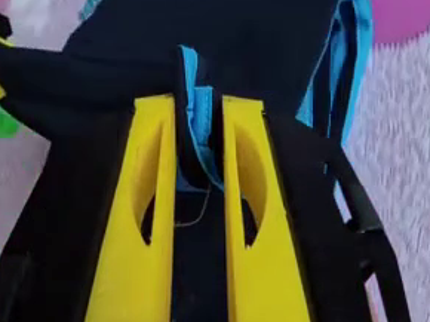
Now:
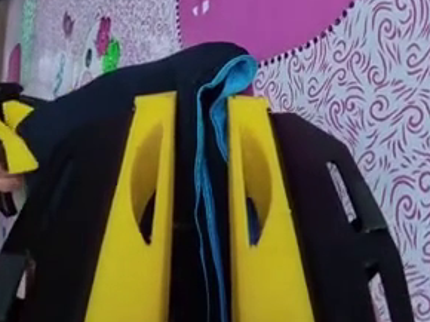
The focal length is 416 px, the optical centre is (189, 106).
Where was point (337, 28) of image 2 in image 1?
[411, 45]
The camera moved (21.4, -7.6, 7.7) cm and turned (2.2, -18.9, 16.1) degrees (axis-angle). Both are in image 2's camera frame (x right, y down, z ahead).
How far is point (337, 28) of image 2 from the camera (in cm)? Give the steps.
Same point in image 1: (411, 45)
Lens distortion: too large to triangulate
Depth ~ 19.8 cm
